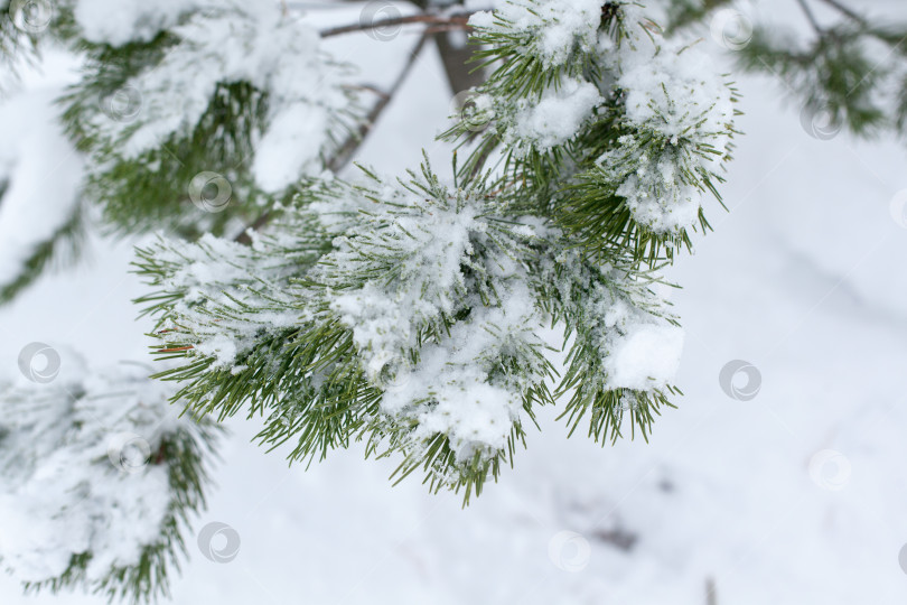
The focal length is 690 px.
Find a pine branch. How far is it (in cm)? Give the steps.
Location: (404, 20)
Edges: (321, 30), (476, 11)
Apparent size = sqrt((476 - 321)^2 + (30 - 11)^2) = 156 px
Actual size: about 11.5 cm
Depth = focal length * actual size / apparent size = 690 * 11.5 / 156 = 50.9 cm
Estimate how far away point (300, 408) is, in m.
0.367
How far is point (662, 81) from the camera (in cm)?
35.2
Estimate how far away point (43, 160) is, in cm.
76.3
